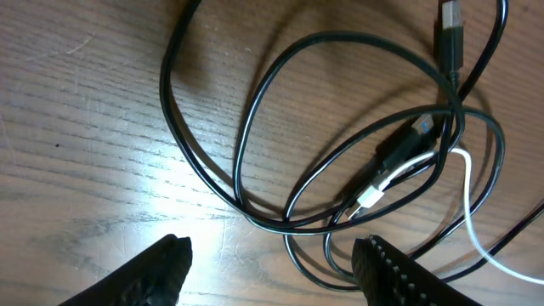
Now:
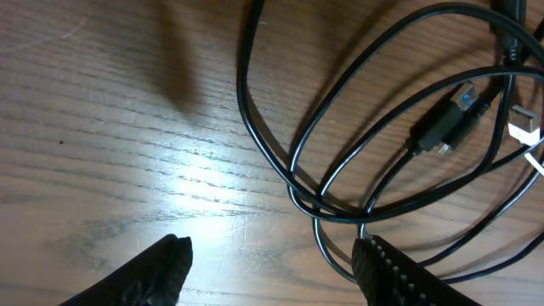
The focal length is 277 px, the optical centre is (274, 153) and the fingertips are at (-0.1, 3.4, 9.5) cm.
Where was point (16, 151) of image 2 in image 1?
[14, 152]
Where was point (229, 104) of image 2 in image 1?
[214, 117]
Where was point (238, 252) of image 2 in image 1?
[217, 254]
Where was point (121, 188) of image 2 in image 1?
[110, 189]
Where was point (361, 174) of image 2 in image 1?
[331, 185]
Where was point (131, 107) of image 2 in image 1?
[124, 116]
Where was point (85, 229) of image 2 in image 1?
[72, 227]
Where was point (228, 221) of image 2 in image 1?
[208, 224]
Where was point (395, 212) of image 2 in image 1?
[361, 220]
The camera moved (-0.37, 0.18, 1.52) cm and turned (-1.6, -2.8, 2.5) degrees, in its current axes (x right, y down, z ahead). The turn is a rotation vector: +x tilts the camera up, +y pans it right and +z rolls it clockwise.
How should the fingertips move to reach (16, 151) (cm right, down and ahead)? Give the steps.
Same point in image 1: (14, 152)
Lens distortion: small
Corrected for the turn = (14, 152) rotated by (1.6, 2.8, -2.5) degrees = (38, 155)
Shift in x = 38 - 16 = 22 px
Pixels from centre = 38 - 274 = -236 px
Depth = (focal length * move right - pixels from centre * move ahead) / shift = (277 * (-0.37) - (-236) * 1.52) / 22 = (-102.49 - (-358.72)) / 22 = 256.23 / 22 = 11.6 cm
Right of the camera = (x - centre x) * depth / focal length = (16 - 274) * 11.6 / 277 = -10.8 cm
Down from the camera = (y - centre y) * depth / focal length = (151 - 153) * 11.6 / 277 = -0.1 cm
Offset = (right, down, depth) - fingertips = (-10.8, -0.1, 11.6) - (-0.1, 3.4, 9.5) = (-10.7, -3.5, 2.1) cm
Between the fingers? no
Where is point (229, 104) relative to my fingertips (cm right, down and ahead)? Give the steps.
Same point in image 1: (214, 117)
Lens distortion: small
Corrected for the turn = (214, 117) rotated by (1.6, 2.8, -2.5) degrees = (226, 112)
Shift in y = 112 - 104 = 8 px, too small to triangulate
Depth by eye: about 12.6 cm
Right of the camera = (x - centre x) * depth / focal length = (229 - 274) * 12.6 / 277 = -2.0 cm
Down from the camera = (y - centre y) * depth / focal length = (104 - 153) * 12.6 / 277 = -2.2 cm
Offset = (right, down, depth) - fingertips = (-2.0, -2.2, 12.6) - (-0.1, 3.4, 9.5) = (-1.9, -5.6, 3.1) cm
Between the fingers? no
